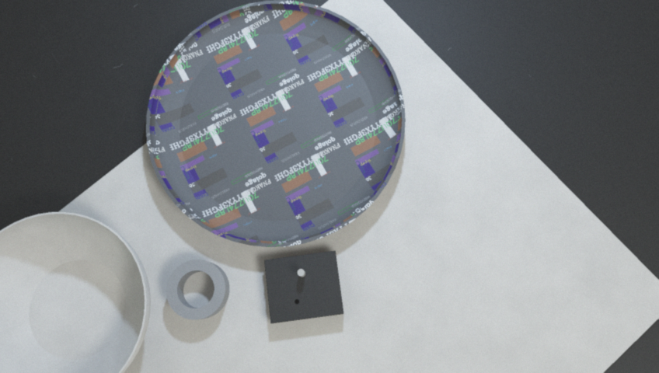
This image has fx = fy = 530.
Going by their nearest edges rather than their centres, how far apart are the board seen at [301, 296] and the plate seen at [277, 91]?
1.0 cm.
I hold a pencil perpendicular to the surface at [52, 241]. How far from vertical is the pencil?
43 deg.
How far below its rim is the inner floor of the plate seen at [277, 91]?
1.7 cm.
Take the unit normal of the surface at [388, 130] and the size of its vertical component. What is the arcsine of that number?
64 deg.
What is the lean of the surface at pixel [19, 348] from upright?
53 deg.
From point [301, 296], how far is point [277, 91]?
19.3 cm.
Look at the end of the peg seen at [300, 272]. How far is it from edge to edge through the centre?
0.6 cm.
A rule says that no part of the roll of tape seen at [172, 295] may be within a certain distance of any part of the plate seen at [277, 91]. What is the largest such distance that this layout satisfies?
2.4 cm.
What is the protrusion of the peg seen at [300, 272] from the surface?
1.4 cm.
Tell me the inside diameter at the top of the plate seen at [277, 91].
22.9 cm.
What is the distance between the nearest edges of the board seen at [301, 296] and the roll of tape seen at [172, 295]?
3.5 cm.
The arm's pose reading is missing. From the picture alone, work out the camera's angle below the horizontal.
78 deg.
